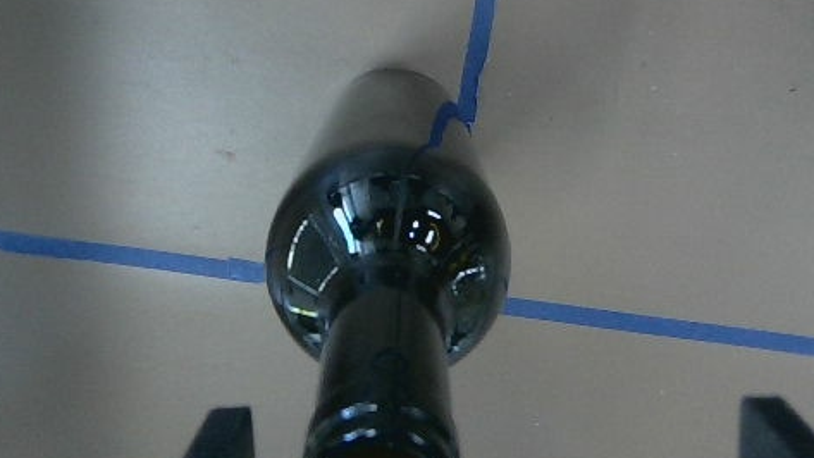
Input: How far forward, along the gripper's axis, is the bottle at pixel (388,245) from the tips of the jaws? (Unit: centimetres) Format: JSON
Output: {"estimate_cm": 5.1}
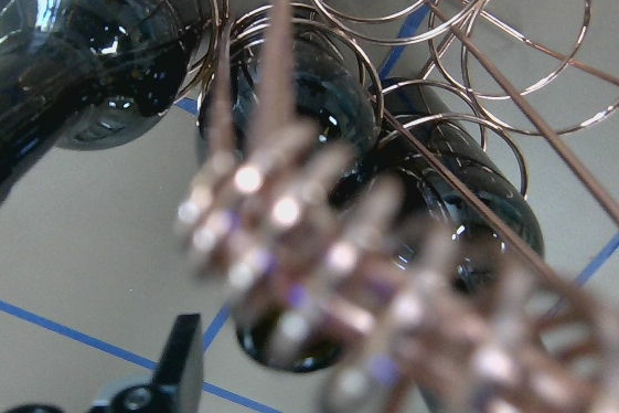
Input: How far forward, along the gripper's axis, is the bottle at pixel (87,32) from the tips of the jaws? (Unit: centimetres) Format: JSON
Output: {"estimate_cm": 1.4}
